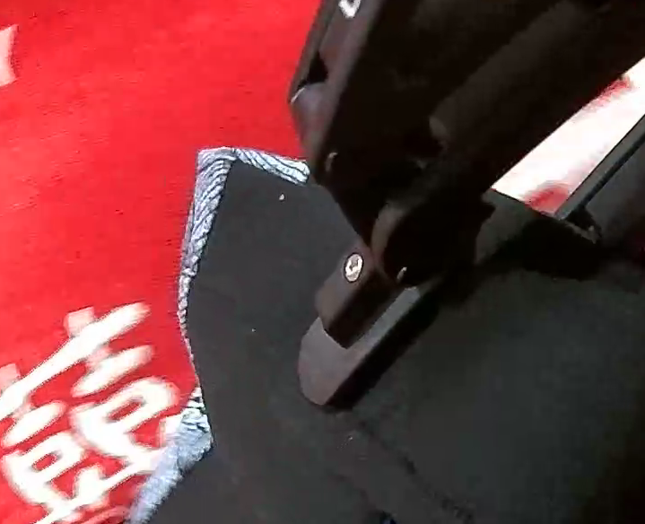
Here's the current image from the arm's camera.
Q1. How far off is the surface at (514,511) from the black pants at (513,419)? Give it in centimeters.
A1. 1.7 cm

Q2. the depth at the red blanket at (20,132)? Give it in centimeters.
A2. Somewhere near 28.9 cm.

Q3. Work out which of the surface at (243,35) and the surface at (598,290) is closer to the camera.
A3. The surface at (598,290) is in front.

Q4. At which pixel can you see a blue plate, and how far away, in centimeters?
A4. I don't see a blue plate.

